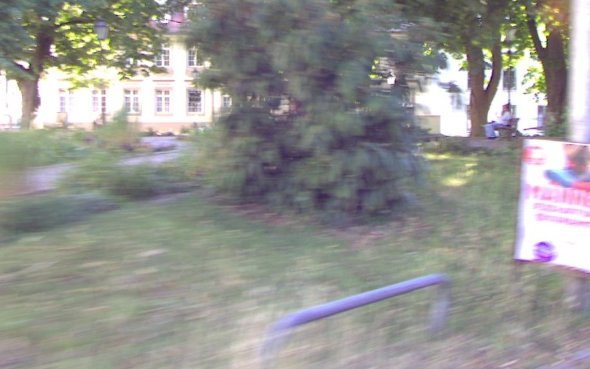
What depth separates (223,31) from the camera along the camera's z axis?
7.07 metres

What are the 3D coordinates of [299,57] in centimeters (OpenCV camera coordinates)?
(3, -116, 641)

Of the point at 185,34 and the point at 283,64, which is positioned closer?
the point at 283,64

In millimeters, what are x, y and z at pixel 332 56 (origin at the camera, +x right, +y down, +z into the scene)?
(353, -1182, 6482)

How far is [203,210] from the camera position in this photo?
256 inches

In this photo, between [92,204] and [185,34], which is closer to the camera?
[92,204]

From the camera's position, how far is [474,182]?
10075mm

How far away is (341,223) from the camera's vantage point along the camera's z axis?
6.92 m

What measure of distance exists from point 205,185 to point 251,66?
163 centimetres

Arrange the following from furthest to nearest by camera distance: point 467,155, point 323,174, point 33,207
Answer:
point 467,155 > point 323,174 > point 33,207

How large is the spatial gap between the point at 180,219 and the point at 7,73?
24.0 meters

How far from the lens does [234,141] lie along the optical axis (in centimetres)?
714

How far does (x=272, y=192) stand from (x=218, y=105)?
3.45 feet

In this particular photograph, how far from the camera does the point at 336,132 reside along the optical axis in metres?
6.72

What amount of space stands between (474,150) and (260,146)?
30.9ft

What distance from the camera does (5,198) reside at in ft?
18.1

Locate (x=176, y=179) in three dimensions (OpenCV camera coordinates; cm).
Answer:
(-156, -7, 888)

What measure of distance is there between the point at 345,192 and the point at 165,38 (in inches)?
93.5

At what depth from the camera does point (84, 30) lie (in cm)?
3217

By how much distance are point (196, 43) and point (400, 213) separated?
2.87m

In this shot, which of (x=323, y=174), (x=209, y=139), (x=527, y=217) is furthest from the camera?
(x=209, y=139)

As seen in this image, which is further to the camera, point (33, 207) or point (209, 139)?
point (209, 139)

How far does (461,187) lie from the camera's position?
924 centimetres
